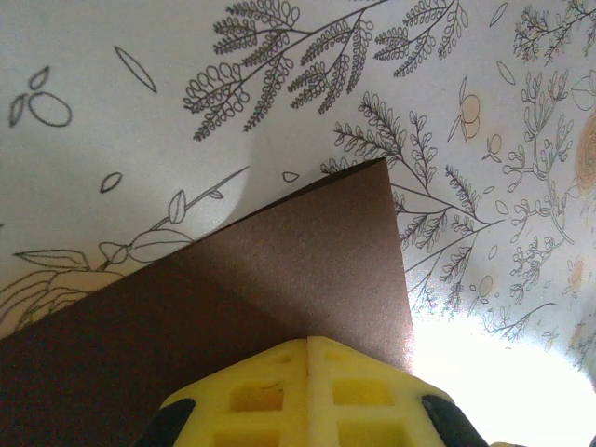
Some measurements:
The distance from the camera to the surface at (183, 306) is 2.9 in.
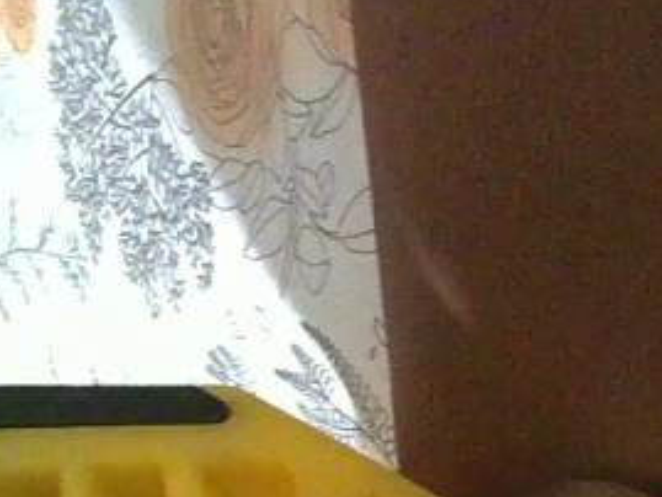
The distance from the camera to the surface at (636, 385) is 3.6 in.
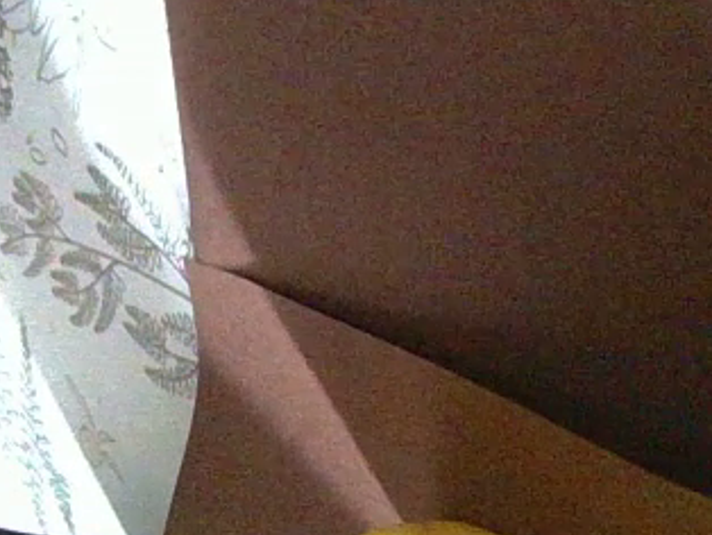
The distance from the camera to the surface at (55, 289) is 6.4 in.
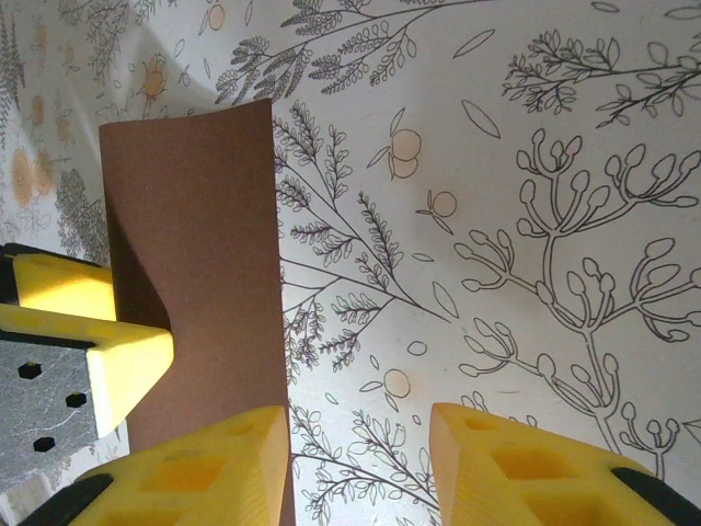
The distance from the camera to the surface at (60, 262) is 7.7 in.
